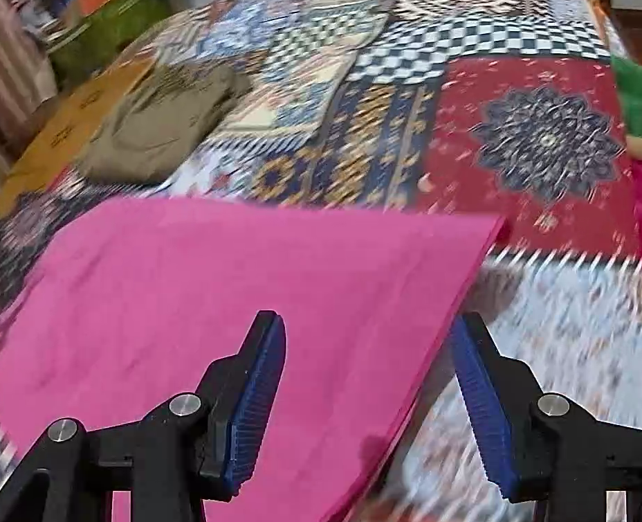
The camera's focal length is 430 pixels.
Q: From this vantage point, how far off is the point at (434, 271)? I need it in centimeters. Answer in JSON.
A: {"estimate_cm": 21}
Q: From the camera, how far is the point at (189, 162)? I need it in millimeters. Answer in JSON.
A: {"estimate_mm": 415}
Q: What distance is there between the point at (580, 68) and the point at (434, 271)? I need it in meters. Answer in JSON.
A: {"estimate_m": 0.26}
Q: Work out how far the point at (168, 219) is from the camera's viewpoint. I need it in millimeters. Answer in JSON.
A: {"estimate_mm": 293}
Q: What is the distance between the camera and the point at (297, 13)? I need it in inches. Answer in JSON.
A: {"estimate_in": 25}
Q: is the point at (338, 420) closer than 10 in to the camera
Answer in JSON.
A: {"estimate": true}
